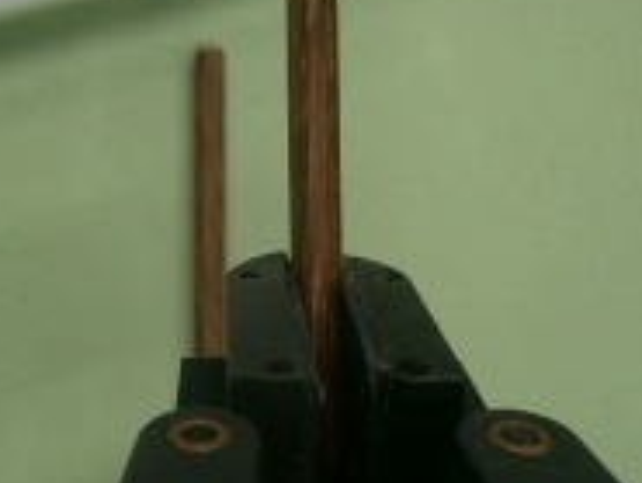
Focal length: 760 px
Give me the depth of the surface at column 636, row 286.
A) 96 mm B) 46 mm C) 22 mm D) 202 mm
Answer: D
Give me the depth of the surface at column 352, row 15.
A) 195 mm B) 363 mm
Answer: A
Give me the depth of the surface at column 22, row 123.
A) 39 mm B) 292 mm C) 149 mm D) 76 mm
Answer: C
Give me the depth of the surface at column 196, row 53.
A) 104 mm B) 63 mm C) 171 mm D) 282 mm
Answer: C
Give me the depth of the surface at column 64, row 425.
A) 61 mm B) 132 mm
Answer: B
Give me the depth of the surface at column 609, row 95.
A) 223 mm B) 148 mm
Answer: A
